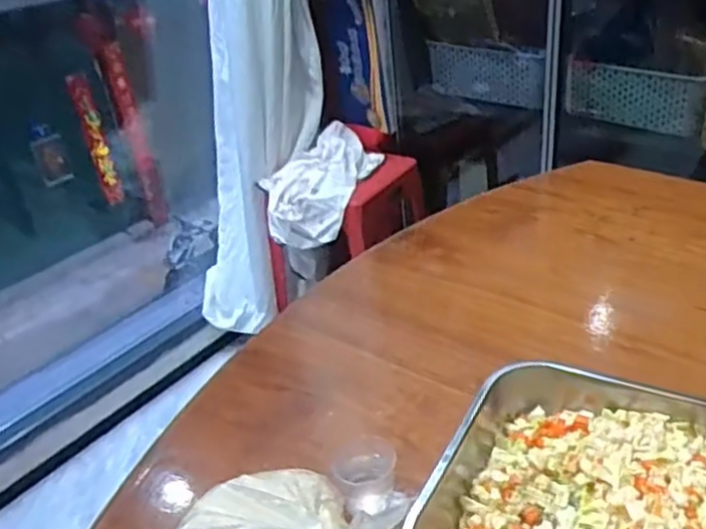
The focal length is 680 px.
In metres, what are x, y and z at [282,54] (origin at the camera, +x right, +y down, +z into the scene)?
(-0.161, -0.504, 1.709)

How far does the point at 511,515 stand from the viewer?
0.38 m

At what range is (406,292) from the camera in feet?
1.93

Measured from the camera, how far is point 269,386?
1.655ft

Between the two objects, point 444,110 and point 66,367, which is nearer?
point 66,367

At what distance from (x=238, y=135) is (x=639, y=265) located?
1.35 meters

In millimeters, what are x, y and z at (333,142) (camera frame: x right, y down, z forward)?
(-40, -305, 1747)

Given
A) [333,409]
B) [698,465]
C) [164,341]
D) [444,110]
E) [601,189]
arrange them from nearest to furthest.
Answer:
[698,465]
[333,409]
[601,189]
[164,341]
[444,110]

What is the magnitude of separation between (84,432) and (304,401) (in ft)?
4.66

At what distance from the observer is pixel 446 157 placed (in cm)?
216.6

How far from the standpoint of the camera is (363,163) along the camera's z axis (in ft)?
5.60

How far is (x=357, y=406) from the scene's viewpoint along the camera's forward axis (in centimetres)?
49.1

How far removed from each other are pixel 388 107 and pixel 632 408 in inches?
58.55

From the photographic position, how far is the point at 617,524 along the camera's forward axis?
0.36 meters

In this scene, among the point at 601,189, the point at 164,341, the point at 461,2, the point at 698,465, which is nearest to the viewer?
the point at 698,465

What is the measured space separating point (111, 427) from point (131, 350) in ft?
0.63

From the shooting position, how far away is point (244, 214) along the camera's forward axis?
1.87 meters

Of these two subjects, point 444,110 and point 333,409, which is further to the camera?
point 444,110

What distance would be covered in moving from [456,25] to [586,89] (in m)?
0.35

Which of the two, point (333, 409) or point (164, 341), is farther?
point (164, 341)

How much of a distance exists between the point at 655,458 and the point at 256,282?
160.9cm

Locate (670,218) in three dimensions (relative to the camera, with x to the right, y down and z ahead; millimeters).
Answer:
(331, -49, 675)

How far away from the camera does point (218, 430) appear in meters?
0.48
